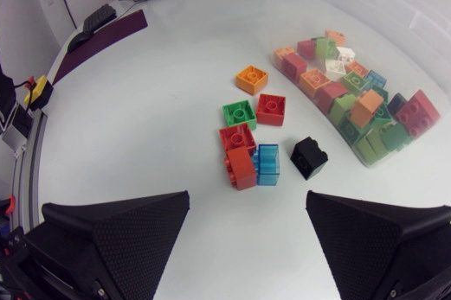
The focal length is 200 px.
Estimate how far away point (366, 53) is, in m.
0.13
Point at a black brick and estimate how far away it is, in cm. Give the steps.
Position in the image: (309, 157)
Edge pixels: (297, 142), (319, 171)
Span in the image = sqrt((319 - 297)^2 + (171 - 142)^2) = 36 px
Real span: about 3.5 cm
Distance from the camera = focal length * real span / span in the image = 200 * 3.5 / 36 = 19.4 cm
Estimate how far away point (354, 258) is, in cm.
5.6
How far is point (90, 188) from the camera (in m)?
0.19
